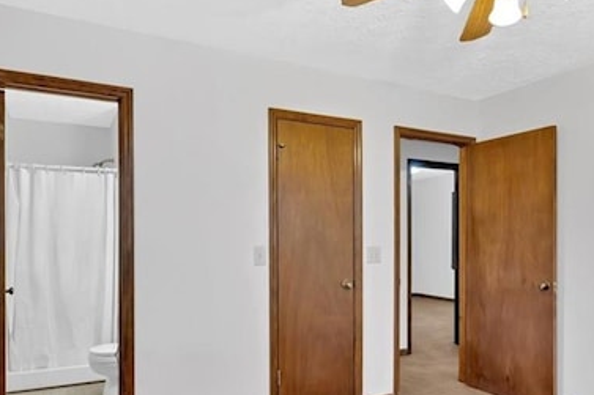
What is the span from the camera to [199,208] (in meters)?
3.04

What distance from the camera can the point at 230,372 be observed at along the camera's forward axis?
308 centimetres

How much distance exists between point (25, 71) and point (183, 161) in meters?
0.88

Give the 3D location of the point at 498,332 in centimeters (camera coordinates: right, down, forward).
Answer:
(153, 103, 387)

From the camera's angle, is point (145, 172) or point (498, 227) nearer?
point (145, 172)

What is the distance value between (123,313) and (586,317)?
2.94 metres

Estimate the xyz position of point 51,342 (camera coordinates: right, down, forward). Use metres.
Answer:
(-2.00, 1.18, 4.15)

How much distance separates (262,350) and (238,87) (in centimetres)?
163

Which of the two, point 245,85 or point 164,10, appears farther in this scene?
point 245,85

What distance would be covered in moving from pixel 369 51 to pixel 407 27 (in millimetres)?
382

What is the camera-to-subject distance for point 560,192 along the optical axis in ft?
11.9

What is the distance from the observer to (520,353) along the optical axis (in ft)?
12.1

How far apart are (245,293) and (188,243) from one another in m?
0.48

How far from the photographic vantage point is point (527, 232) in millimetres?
3716

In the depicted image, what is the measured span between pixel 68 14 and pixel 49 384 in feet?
9.50

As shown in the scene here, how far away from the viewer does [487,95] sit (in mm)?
4191

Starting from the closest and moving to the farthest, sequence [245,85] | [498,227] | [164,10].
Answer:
[164,10] → [245,85] → [498,227]

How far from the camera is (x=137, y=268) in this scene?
2.82 meters

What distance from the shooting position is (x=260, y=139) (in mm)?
3297

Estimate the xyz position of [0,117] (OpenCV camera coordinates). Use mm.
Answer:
(-1510, -401, 2723)

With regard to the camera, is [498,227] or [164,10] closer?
[164,10]

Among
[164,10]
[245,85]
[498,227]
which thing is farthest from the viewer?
[498,227]

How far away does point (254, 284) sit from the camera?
3.20 m
